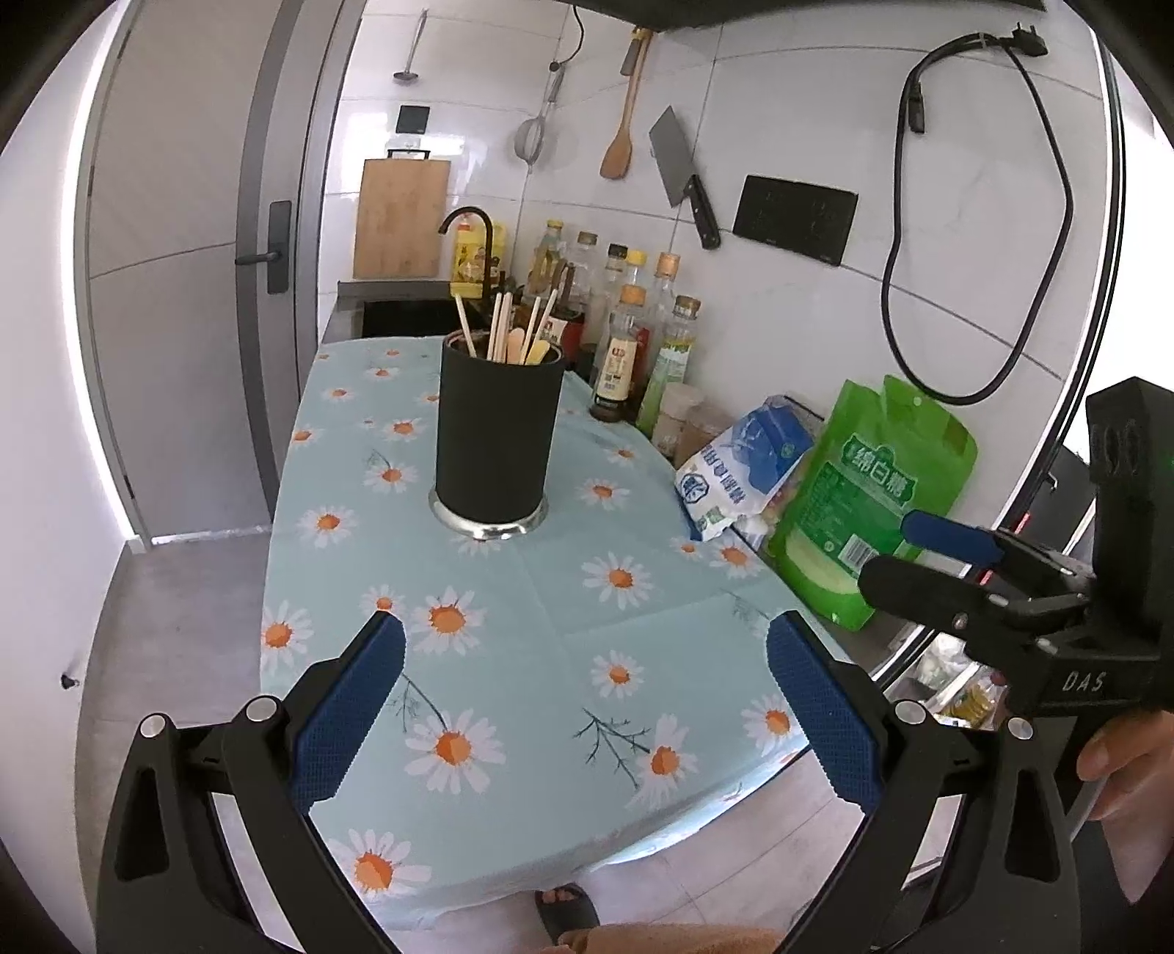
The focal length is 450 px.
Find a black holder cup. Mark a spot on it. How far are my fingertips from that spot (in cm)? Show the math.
Where the fingertips would meet: pixel (588, 609), depth: about 13.1 cm
Black holder cup: pixel (495, 425), depth: about 35.6 cm
Forward = object depth - fingertip depth = 35.6 - 13.1 = 22.5 cm
Right of the fingertips: about -7.5 cm
Down from the fingertips: about -8.7 cm
Straight-line distance = sqrt(forward^2 + right^2 + down^2) = sqrt(22.5^2 + (-7.5)^2 + (-8.7)^2) = 25.3 cm
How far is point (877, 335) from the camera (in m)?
0.368
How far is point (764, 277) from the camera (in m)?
0.486
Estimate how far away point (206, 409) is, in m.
1.075
